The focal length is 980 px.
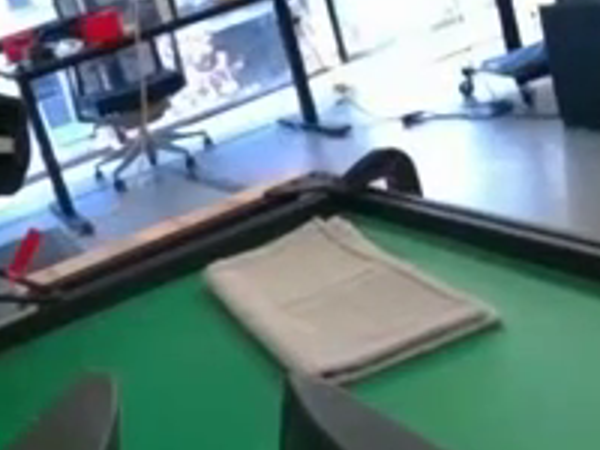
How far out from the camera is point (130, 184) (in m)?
3.635

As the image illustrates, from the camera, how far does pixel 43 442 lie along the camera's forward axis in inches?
3.19

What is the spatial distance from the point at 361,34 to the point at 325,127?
22.20 inches

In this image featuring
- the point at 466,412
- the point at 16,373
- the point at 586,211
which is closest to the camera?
the point at 466,412

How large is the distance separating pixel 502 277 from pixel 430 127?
2.896 metres

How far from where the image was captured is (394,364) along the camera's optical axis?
50.7 centimetres

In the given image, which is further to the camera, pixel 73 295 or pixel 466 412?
pixel 73 295

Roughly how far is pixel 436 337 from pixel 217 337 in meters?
0.159

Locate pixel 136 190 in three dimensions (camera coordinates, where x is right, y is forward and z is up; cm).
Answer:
(-59.8, 352.4, 12.5)

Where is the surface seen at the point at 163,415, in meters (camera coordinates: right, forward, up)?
(-0.075, 0.532, -0.104)

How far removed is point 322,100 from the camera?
3936 mm

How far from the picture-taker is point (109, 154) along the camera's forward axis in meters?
3.667

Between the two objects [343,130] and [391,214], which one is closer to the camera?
[391,214]

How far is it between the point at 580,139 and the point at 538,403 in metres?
2.518

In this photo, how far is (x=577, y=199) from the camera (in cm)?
242.8

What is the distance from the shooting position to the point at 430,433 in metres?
0.442

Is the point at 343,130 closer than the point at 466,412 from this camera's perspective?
No

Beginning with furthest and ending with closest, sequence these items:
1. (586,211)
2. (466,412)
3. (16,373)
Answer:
1. (586,211)
2. (16,373)
3. (466,412)

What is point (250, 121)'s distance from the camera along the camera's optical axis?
3900 mm

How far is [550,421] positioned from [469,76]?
3141 mm

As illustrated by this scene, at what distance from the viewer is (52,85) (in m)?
3.549

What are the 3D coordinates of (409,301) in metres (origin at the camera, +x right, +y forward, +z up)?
(0.058, 0.557, -0.042)

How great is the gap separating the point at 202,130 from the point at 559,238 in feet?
10.896
